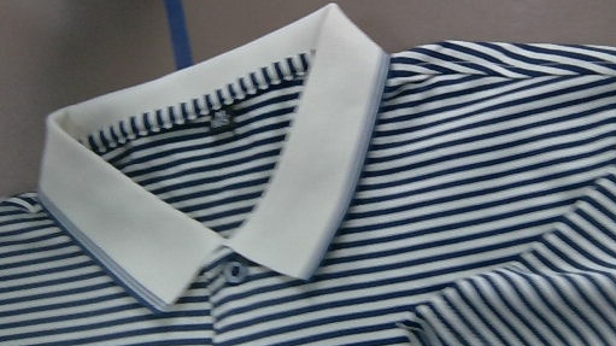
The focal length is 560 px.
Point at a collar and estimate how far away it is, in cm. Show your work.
Position in the image: (152, 246)
Opposite edges: (73, 237), (374, 119)
Size in pixels = √((374 - 73)² + (237 - 119)²) = 323 px
Real size ≈ 16.3 cm
Distance from the camera = focal length · real size / size in pixels = 560 · 16.3 / 323 = 28.3 cm
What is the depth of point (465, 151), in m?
0.256
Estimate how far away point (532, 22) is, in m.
0.270
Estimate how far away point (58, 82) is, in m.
0.318
